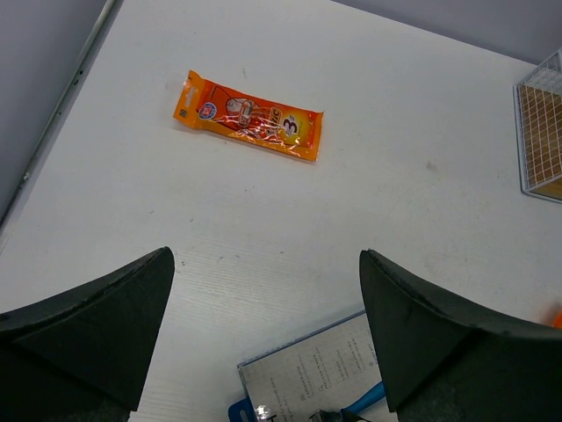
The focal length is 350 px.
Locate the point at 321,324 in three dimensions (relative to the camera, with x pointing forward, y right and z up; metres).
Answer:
(0.390, 0.048, -0.124)

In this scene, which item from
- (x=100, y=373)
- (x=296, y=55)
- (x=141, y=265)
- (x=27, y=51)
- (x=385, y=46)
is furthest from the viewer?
(x=385, y=46)

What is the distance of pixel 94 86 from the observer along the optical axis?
436 mm

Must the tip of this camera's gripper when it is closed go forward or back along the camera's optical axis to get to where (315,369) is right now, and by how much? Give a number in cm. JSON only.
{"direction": "forward", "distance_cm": 19.1}

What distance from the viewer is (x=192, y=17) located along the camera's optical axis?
19.56 inches

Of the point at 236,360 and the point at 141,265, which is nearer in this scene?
the point at 141,265

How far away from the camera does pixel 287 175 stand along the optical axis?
17.43 inches

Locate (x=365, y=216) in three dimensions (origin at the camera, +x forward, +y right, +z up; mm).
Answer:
(443, 111, -2)

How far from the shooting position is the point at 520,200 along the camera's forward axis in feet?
1.618

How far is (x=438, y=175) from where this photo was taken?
482 millimetres

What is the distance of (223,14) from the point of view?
508mm

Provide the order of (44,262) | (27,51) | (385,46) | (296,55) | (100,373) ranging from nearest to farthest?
(100,373)
(44,262)
(27,51)
(296,55)
(385,46)

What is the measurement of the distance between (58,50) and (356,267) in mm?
469

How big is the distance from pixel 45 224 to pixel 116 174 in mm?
92

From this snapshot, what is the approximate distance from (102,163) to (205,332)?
231 mm

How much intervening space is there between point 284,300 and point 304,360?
0.235 ft

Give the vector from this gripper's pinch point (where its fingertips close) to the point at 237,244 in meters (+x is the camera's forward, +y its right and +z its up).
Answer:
(0.254, -0.043, -0.018)

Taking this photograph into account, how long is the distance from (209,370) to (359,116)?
0.379 meters

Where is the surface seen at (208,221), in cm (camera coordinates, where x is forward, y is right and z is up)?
(40.6, -8.3, -0.7)

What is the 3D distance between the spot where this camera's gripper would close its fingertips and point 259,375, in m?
0.227

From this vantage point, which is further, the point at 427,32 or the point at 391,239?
the point at 427,32

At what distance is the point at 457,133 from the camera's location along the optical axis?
0.513 m

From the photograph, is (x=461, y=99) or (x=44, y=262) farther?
(x=461, y=99)

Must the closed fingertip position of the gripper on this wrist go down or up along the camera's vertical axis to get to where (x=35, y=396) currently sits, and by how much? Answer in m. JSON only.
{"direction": "down", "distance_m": 0.019}

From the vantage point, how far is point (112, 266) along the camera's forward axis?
0.372 meters

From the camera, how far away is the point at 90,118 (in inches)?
16.60

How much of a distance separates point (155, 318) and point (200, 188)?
30.1 centimetres
